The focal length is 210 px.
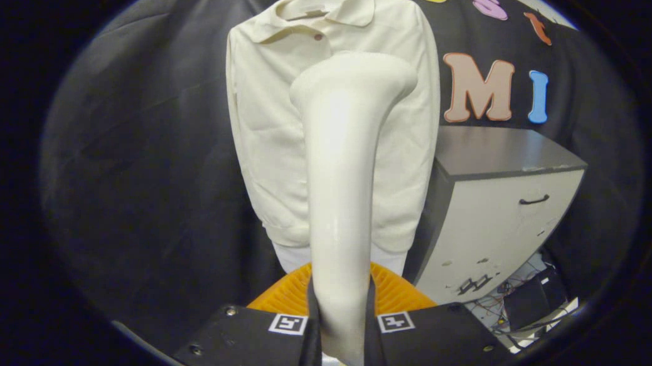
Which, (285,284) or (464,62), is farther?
(464,62)

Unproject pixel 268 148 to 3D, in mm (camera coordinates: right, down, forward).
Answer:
(-111, -75, 381)

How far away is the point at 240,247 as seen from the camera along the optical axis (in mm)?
610

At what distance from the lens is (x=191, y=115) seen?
437 mm

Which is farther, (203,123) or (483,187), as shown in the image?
(203,123)

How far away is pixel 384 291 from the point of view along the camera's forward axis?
94mm

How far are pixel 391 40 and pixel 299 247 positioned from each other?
1.726 feet

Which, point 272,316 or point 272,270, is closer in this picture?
point 272,316

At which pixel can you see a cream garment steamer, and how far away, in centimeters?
[340, 185], 9.9 centimeters

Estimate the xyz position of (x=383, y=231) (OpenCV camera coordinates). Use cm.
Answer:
(11.4, 11.3, 39.4)

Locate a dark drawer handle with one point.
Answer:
(526,202)

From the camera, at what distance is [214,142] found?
0.508 metres

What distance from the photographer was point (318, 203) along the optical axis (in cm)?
10.2

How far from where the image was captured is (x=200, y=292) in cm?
47.9

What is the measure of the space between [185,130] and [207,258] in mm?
429

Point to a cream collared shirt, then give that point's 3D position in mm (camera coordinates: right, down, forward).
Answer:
[265, 123], at (-113, -125, 356)

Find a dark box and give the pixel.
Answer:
(534, 305)

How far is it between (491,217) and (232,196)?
684 millimetres

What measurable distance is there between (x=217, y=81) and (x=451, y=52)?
0.766m

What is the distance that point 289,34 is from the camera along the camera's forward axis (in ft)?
0.860

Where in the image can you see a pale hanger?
[309,7]

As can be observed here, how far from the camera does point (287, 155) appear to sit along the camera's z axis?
1.254 feet

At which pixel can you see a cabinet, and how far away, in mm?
(491, 224), 345 mm
